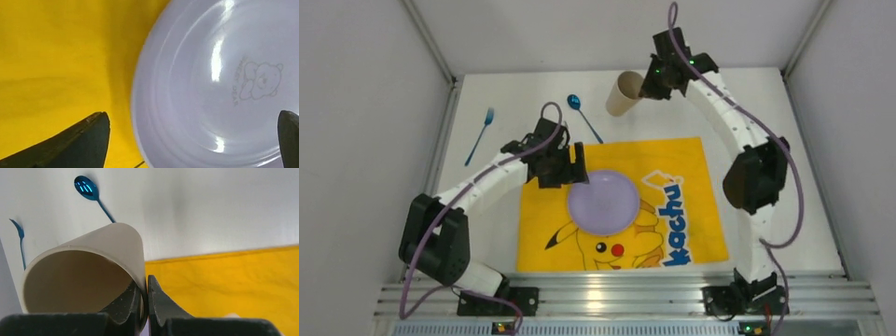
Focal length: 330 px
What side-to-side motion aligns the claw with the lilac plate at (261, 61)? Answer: right by 5.0 cm
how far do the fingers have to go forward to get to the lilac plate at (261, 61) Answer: 8.0 cm
